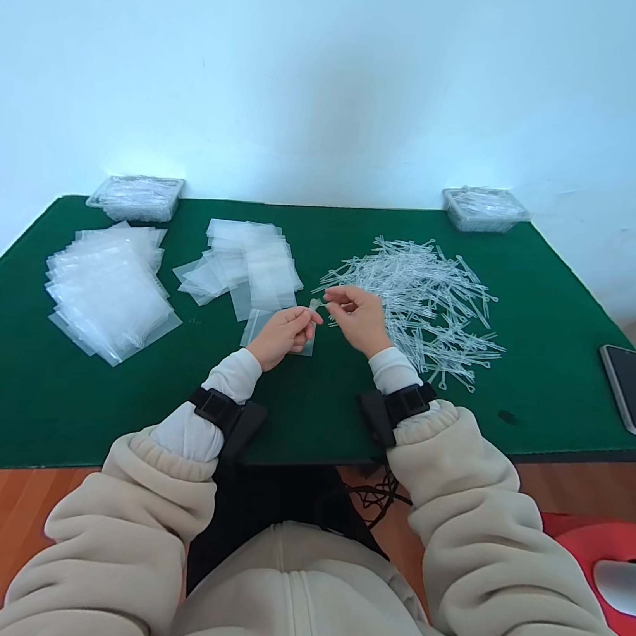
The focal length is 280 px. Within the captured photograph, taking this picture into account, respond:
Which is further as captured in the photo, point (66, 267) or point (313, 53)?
point (313, 53)

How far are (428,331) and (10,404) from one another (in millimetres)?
635

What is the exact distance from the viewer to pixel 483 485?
293 millimetres

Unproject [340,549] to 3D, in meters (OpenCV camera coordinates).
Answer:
(0.032, 0.327, 0.396)

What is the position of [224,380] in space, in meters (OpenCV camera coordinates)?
(-0.122, 0.082, 0.365)

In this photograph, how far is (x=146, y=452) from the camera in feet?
0.982

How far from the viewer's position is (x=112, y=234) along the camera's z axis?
1.739ft

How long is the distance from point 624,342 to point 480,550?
1.660ft

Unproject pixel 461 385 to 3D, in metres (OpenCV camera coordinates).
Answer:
(0.229, 0.107, 0.447)

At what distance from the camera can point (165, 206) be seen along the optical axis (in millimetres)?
619

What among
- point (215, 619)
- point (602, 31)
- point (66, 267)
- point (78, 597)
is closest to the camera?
point (78, 597)

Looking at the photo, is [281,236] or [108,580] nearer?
[108,580]

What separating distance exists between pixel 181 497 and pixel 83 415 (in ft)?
0.703

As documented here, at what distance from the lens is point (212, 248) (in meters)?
0.597

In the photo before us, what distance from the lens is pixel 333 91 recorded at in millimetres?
703

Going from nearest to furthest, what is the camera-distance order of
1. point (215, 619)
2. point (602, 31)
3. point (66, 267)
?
point (215, 619) < point (66, 267) < point (602, 31)

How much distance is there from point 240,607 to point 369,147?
875 mm

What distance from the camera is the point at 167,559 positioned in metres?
0.255

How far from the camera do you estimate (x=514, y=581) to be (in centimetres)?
22.5

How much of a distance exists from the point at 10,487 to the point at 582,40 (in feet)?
6.454

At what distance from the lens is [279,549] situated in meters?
0.397

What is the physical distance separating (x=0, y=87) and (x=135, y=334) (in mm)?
792

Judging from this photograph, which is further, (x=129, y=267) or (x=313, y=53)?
(x=313, y=53)
